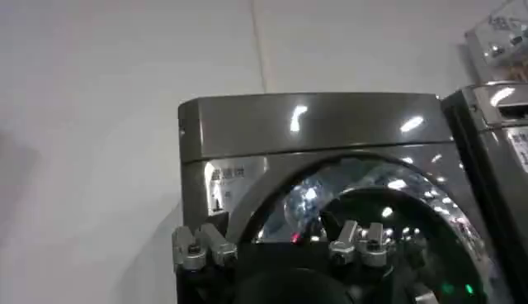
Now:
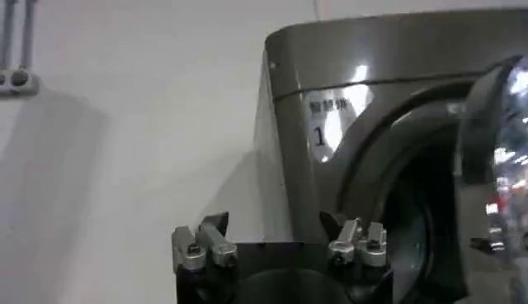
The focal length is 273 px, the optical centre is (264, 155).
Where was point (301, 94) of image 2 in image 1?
[204, 162]
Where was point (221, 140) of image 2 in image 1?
[159, 180]
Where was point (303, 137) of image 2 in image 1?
[202, 202]
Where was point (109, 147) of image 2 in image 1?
[35, 185]
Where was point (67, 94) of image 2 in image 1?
out of view
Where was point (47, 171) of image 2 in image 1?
out of view
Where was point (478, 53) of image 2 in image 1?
[361, 130]
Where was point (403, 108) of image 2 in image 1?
[295, 177]
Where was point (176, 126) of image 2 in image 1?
[114, 165]
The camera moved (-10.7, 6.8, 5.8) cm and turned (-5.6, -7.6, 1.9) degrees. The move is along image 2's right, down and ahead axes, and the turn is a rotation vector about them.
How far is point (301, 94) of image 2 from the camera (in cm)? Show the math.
Match in image 1: (204, 162)
Lens distortion: small
Corrected for the turn = (204, 162) rotated by (5.6, 7.6, -1.9) degrees = (241, 137)
Disparity in x = 241 - 301 = -60 px
Pixels from centre = 241 - 264 = -23 px
Depth = (focal length · move right - pixels from centre · move ahead) / disparity = (273 · (-10.7) - (-23) · 5.8) / (-60) = (-2921.1 - (-133.4)) / (-60) = -2787.7 / (-60) = 46.5 cm
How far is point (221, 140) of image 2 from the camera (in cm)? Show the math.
Match in image 1: (159, 180)
Lens distortion: small
Corrected for the turn = (159, 180) rotated by (5.6, 7.6, -1.9) degrees = (200, 155)
Disparity in x = 200 - 221 = -21 px
Pixels from centre = 200 - 264 = -64 px
Depth = (focal length · move right - pixels from centre · move ahead) / disparity = (273 · (-10.7) - (-64) · 5.8) / (-21) = (-2921.1 - (-371.2)) / (-21) = -2549.9 / (-21) = 121.4 cm
